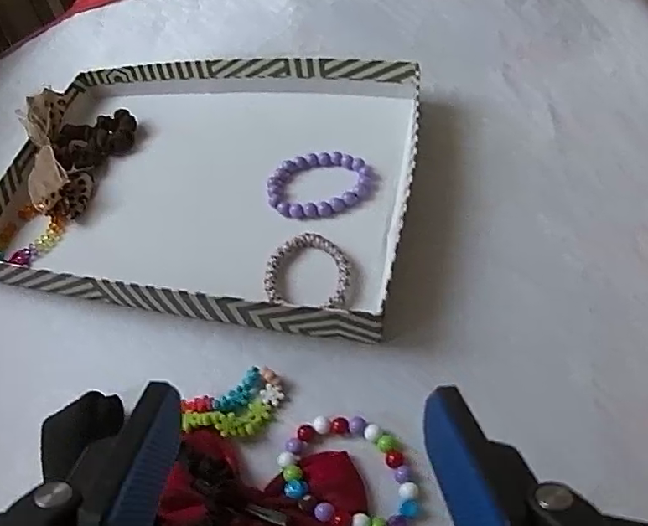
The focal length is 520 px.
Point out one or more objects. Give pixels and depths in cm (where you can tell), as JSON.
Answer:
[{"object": "tray", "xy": [189, 306], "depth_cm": 29.6}, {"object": "loose bracelets", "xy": [364, 478]}]

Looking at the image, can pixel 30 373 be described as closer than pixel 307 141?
Yes

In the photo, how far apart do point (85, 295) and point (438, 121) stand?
294 mm

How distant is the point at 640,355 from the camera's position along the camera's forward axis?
260 millimetres

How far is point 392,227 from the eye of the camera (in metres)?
0.331

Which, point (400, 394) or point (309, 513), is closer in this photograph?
point (309, 513)

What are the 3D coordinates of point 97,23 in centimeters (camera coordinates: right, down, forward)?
(-25.2, -27.2, 49.2)

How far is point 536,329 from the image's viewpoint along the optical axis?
28.0 centimetres

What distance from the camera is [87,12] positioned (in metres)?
0.499

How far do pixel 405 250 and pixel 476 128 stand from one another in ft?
0.430

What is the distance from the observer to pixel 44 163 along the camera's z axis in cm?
37.1

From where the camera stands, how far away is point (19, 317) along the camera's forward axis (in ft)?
1.075

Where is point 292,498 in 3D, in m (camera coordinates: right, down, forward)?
(-0.014, 0.114, 0.229)

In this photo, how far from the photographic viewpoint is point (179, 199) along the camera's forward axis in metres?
0.371

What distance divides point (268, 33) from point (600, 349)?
381 millimetres

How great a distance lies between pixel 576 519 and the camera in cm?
6.9

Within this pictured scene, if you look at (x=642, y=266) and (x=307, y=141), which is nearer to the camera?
(x=642, y=266)

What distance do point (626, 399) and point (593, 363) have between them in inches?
1.15
